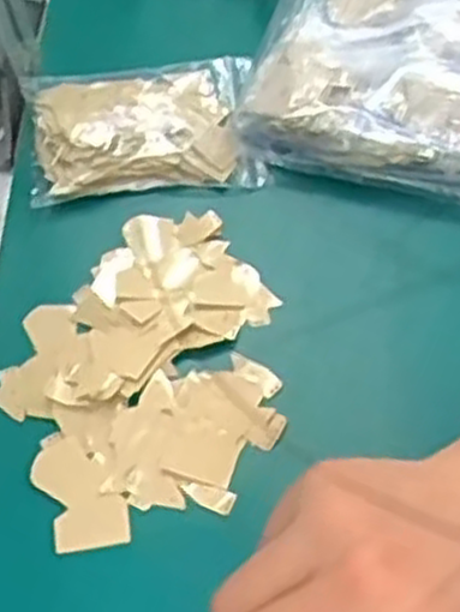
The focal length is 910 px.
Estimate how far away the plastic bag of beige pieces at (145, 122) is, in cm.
45.5
